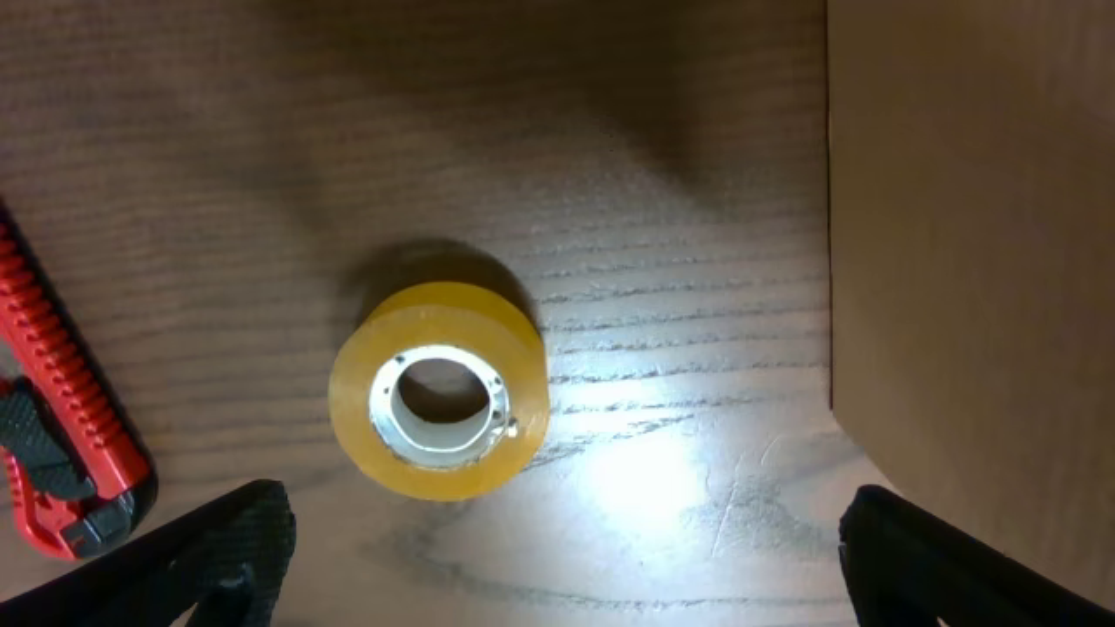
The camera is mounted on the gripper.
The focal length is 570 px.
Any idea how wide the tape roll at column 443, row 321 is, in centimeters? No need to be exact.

~5 cm

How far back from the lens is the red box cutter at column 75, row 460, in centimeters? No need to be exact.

~15 cm

